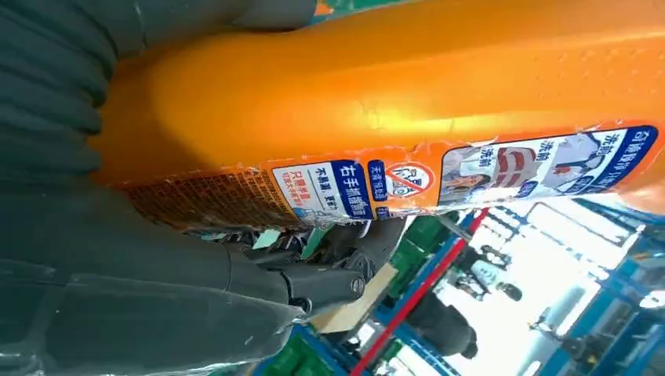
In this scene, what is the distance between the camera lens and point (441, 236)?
7.689 feet

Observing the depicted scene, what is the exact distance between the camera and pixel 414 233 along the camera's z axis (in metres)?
2.373

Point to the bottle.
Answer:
[377, 110]

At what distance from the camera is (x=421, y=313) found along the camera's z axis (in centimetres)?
240.4

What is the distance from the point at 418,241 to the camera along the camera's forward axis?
7.743ft
